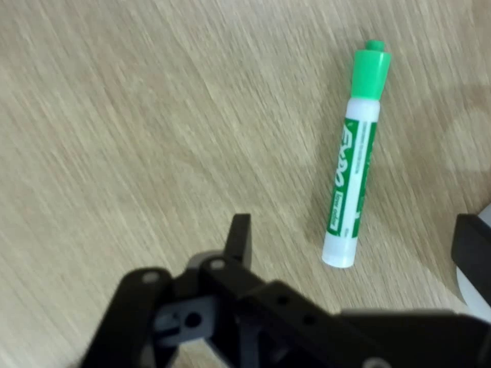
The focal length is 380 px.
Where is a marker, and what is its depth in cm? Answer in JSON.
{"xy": [372, 58], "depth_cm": 17.9}
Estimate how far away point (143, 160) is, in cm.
20.7
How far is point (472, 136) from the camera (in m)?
0.211
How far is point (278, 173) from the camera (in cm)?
21.0
